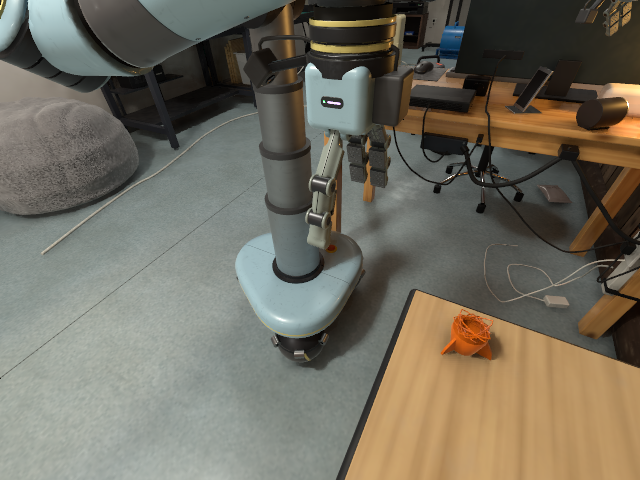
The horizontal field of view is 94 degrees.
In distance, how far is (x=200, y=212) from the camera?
1867 millimetres

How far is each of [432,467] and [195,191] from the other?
212.9cm

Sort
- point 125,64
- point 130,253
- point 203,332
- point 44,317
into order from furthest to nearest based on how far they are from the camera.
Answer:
point 130,253
point 44,317
point 203,332
point 125,64

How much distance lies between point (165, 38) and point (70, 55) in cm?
9.9

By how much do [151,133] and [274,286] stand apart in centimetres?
262.3

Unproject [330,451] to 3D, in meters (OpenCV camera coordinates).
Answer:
(0.032, 0.636, 0.904)

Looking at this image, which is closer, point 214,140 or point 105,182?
point 105,182

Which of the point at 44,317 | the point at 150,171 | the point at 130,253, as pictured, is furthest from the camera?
the point at 150,171

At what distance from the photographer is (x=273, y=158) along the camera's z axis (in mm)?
786

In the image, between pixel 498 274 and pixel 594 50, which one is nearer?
pixel 594 50

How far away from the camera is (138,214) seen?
187.3cm

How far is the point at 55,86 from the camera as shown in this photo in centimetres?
231.7

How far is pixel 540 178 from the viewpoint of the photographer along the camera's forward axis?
203.8cm

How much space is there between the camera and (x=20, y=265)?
5.118ft

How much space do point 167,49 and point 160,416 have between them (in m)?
1.122

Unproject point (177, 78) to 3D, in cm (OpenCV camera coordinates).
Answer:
(-137.5, -155.8, 289.8)

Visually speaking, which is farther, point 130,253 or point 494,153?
point 494,153

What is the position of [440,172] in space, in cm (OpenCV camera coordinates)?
(86.0, -48.2, 214.3)

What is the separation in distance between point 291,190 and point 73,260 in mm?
1435

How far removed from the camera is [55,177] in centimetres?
174.9

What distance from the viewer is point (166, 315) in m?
1.295

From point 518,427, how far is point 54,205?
7.931ft

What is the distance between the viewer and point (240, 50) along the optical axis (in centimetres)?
337.3
